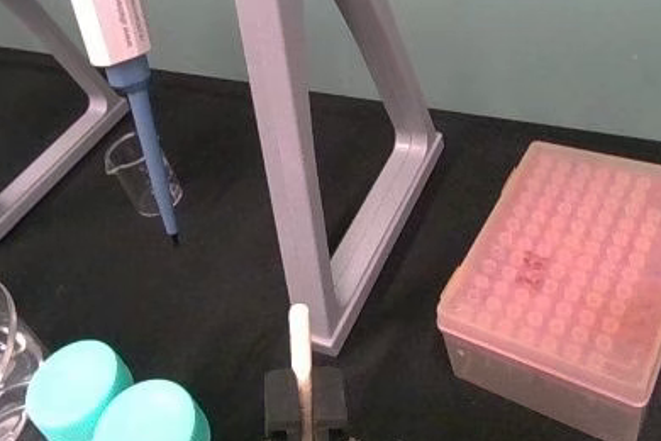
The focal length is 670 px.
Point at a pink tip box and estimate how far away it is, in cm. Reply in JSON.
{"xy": [565, 301], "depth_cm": 27.6}
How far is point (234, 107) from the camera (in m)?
0.543
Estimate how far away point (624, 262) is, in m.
0.280
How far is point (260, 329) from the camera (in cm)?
37.4
